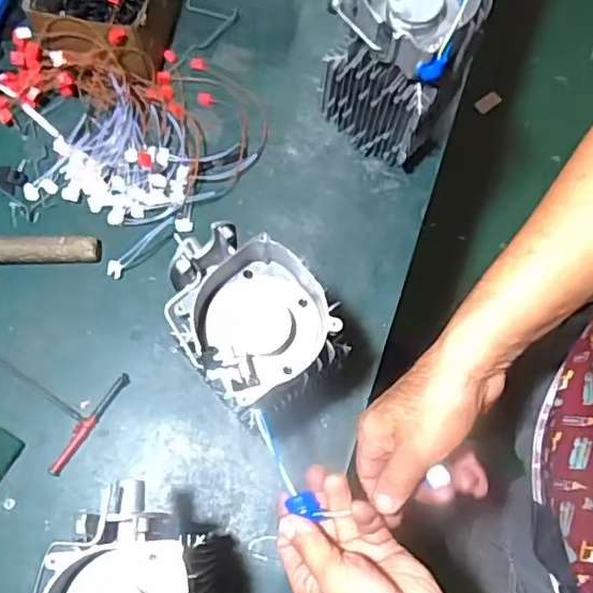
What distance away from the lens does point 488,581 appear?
0.703 m

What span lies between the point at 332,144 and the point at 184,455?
0.408 m

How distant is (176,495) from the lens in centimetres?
62.8

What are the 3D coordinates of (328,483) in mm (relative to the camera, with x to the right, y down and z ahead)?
(24, 145, 456)

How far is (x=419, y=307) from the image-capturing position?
1498 mm

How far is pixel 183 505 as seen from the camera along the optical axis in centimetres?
62.4

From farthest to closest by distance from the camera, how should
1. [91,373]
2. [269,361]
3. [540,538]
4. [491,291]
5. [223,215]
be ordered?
[223,215] → [91,373] → [269,361] → [540,538] → [491,291]

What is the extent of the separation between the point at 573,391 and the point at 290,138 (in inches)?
19.23

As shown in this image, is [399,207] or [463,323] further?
[399,207]

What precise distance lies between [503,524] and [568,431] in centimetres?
35.1

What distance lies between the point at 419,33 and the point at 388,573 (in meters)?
0.477

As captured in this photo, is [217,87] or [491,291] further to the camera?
[217,87]

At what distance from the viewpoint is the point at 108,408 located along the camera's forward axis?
65.6 centimetres

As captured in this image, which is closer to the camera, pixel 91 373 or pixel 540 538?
pixel 540 538

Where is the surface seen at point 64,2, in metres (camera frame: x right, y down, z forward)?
(-0.274, -0.339, 0.755)

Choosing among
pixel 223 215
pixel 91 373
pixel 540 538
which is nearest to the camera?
pixel 540 538

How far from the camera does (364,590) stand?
392mm

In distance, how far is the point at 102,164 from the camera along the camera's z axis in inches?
28.41

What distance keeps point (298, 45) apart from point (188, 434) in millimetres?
508

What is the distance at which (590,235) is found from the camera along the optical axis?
364mm

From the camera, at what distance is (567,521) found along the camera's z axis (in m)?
0.361

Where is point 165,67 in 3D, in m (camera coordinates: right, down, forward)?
(-0.162, -0.275, 0.780)

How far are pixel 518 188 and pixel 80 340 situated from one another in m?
1.221
